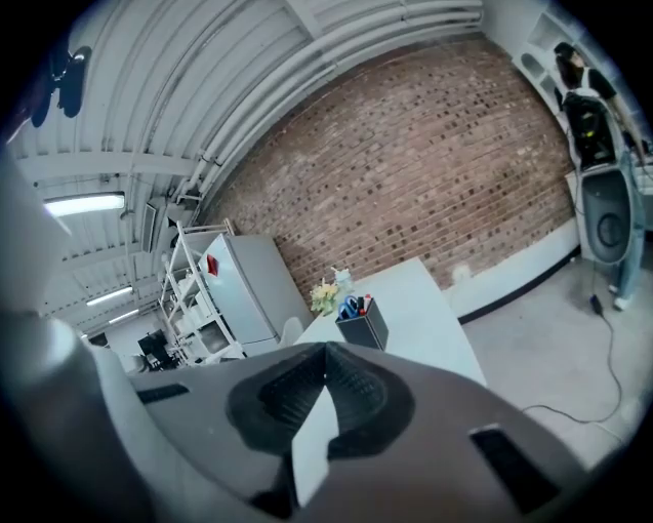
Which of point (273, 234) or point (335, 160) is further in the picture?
point (273, 234)

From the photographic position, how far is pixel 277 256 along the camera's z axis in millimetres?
1452

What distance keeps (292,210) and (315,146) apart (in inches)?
25.00

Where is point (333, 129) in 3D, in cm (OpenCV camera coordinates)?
(6.1, -115.6, 111.7)

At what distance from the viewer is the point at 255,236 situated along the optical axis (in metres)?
1.305

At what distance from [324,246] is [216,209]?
1704 millimetres

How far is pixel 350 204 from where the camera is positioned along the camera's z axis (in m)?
1.219

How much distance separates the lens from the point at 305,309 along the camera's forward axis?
1.483 meters

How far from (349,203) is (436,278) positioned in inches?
36.64

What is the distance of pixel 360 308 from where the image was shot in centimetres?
39.2

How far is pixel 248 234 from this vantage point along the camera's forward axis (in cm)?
169.5

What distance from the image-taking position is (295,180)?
134.7 centimetres

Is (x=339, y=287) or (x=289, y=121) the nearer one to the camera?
(x=339, y=287)

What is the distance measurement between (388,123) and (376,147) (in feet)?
0.785

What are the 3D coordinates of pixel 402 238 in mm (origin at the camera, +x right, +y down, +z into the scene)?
(588, -180, 1123)

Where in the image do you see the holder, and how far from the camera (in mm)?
(366, 326), 333 mm

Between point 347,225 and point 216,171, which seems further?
point 216,171

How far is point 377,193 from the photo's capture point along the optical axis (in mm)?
1121
